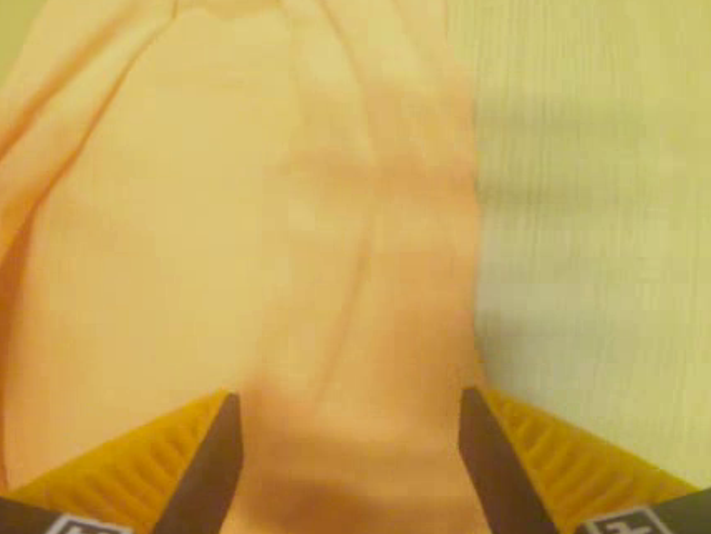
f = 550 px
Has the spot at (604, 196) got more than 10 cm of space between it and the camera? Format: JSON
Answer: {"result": true}
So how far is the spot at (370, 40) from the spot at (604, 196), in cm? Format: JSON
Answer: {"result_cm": 11.5}
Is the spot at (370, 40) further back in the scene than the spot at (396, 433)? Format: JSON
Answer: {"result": true}
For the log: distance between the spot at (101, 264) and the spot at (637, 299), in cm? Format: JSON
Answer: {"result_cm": 20.0}
